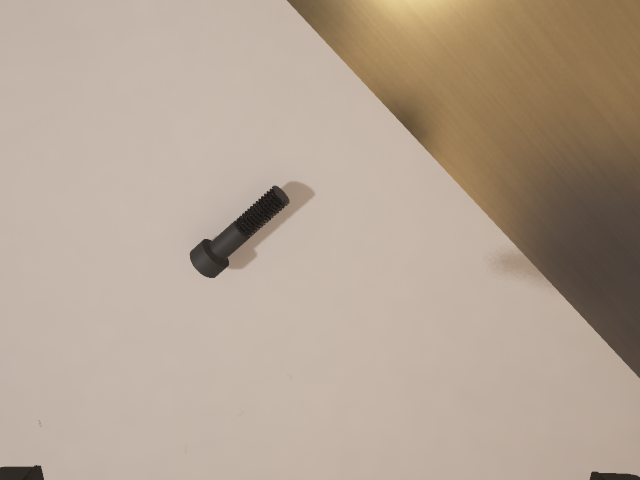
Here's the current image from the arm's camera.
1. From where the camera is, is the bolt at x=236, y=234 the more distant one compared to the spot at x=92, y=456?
No.
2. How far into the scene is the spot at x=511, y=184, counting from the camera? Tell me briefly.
Maybe 182mm.
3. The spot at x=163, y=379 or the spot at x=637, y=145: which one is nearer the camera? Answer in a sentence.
The spot at x=637, y=145 is closer to the camera.
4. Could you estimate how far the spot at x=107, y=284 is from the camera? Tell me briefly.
About 198mm.
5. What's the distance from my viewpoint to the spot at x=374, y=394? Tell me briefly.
Roughly 218mm from the viewpoint.
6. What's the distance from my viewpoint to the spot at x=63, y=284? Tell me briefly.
Roughly 198mm.
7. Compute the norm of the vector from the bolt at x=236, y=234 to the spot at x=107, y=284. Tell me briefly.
Close to 56mm.
